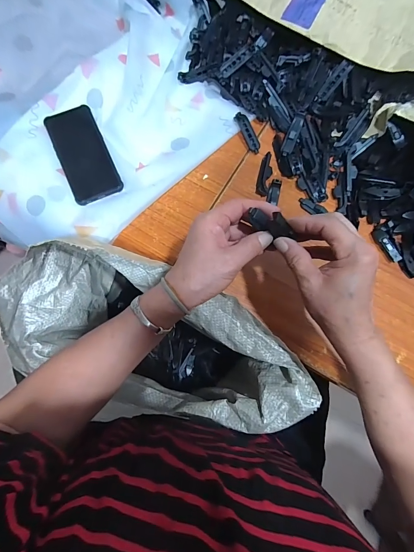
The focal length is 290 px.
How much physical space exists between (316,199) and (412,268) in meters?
0.168

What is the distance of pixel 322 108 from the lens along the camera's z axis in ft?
1.549

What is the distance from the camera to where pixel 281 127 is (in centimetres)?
46.5

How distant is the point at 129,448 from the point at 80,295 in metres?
0.279

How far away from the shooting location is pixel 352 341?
26.4 centimetres

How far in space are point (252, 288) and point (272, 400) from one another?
15.2cm

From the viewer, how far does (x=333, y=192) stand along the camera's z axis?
455 millimetres

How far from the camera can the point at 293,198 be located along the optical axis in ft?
1.512

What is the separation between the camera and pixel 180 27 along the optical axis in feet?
1.735

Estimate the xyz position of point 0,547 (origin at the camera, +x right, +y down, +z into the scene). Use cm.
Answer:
(-12.5, 16.4, 17.5)

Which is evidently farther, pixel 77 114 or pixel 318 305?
pixel 77 114

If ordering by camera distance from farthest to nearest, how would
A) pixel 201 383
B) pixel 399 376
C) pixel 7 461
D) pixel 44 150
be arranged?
pixel 201 383 → pixel 44 150 → pixel 399 376 → pixel 7 461

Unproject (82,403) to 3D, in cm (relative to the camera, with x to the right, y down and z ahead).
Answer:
(-12.1, 12.4, 28.0)

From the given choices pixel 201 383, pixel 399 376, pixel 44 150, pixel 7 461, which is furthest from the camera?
pixel 201 383

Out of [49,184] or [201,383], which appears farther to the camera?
[201,383]

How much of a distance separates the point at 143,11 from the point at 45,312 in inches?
21.22

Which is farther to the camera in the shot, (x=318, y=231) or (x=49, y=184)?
(x=49, y=184)

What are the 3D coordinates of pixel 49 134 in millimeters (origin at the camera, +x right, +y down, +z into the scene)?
(-250, -224, 459)

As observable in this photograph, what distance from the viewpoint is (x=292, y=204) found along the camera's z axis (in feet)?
1.504

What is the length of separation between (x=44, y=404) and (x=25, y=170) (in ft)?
1.166

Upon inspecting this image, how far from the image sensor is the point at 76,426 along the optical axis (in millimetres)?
302

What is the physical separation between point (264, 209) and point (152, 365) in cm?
41.9

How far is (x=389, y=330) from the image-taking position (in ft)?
1.333
